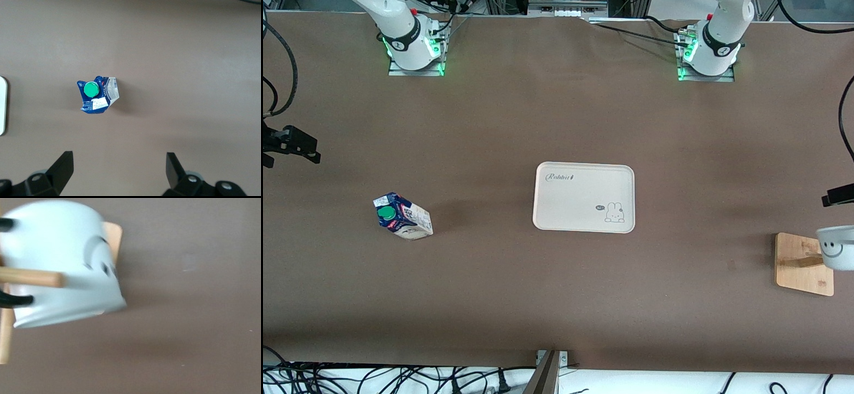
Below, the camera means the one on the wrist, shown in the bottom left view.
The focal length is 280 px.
Tell me the distance from the viewpoint to the spot at pixel (241, 291). Give it in metres. Number only. 0.489
How far from the camera would you say the wooden peg at (26, 277) is, in metres? Number only. 0.181
How far away from the viewer does the spot at pixel (92, 376) sit, in metres? Number only. 0.530
